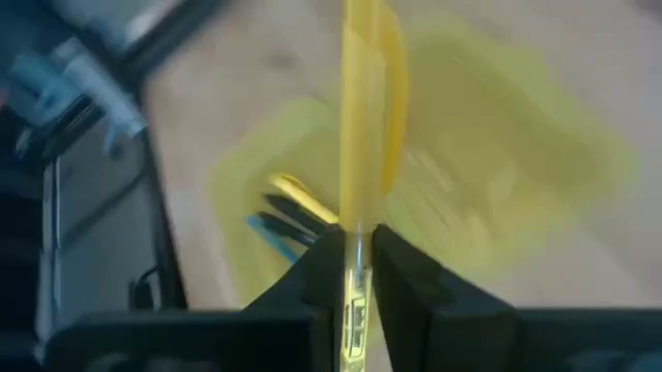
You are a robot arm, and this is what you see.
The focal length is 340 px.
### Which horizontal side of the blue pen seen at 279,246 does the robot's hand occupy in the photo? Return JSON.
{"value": "right"}

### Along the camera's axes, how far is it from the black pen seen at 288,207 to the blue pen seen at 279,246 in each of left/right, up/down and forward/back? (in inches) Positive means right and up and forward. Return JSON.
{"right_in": -0.3, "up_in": -1.4, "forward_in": -0.2}

